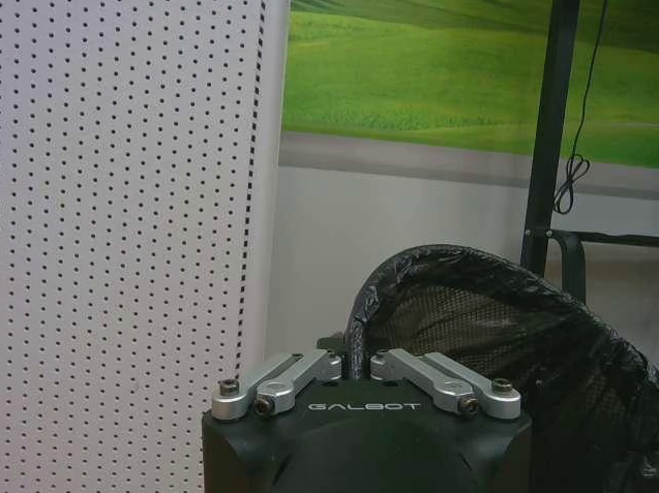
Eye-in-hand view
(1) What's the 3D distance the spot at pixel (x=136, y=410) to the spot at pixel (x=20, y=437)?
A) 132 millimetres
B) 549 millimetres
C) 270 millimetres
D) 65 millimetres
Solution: A)
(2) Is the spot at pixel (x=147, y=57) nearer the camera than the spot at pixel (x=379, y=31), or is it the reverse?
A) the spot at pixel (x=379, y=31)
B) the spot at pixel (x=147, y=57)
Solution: B)
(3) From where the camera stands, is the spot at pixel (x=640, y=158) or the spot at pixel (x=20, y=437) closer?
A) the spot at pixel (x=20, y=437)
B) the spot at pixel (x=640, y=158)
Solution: A)
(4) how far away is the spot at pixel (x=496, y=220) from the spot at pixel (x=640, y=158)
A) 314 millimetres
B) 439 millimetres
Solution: B)
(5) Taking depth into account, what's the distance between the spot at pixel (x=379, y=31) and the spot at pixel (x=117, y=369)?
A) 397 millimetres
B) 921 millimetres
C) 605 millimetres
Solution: B)
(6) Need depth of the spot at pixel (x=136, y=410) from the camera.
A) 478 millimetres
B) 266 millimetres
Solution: A)
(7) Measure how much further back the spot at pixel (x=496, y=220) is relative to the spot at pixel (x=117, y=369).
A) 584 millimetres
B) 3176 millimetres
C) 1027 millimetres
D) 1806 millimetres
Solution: A)
